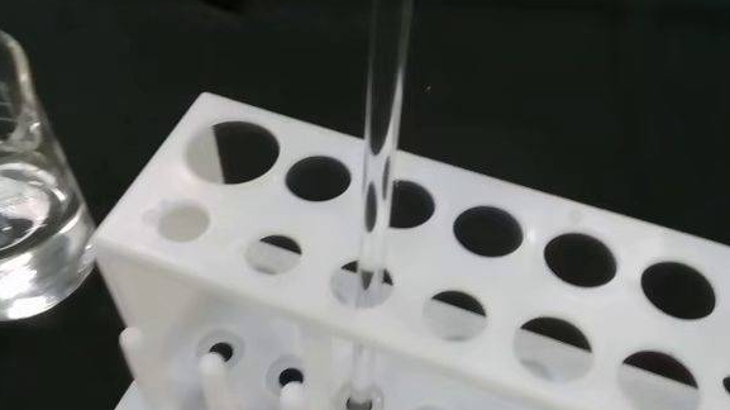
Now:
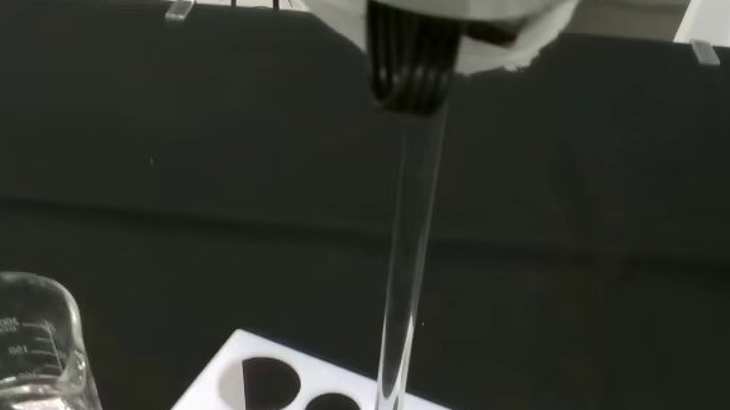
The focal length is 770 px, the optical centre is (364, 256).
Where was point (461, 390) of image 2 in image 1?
[467, 156]
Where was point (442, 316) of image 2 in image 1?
[445, 79]
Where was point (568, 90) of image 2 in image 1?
out of view
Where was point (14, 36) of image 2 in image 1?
out of view
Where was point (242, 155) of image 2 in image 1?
out of view
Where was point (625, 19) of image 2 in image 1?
out of view
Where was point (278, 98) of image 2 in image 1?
out of view
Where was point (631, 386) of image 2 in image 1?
[657, 140]
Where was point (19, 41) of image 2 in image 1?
out of view
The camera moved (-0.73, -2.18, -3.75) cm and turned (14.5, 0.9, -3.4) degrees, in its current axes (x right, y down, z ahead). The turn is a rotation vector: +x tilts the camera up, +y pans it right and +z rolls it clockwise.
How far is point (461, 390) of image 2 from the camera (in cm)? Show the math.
Same point in image 1: (467, 156)
Lens distortion: small
Corrected for the turn = (467, 156) rotated by (-14.5, -0.9, 3.4) degrees = (455, 358)
Shift in y = 358 - 390 = -32 px
Pixels from centre = 358 - 256 = 102 px
Depth = (focal length · move down - pixels from centre · move ahead) / shift = (770 · (-2.18) - 102 · (-3.75)) / (-32) = (-1678.6 - (-382.5)) / (-32) = -1296.1 / (-32) = 40.5 cm
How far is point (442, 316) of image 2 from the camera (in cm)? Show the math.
Same point in image 1: (445, 79)
Lens distortion: small
Corrected for the turn = (445, 79) rotated by (-14.5, -0.9, 3.4) degrees = (435, 281)
Shift in y = 281 - 316 = -35 px
Pixels from centre = 281 - 256 = 25 px
Depth = (focal length · move down - pixels from centre · move ahead) / shift = (770 · (-2.18) - 25 · (-3.75)) / (-35) = (-1678.6 - (-93.75)) / (-35) = -1584.85 / (-35) = 45.3 cm
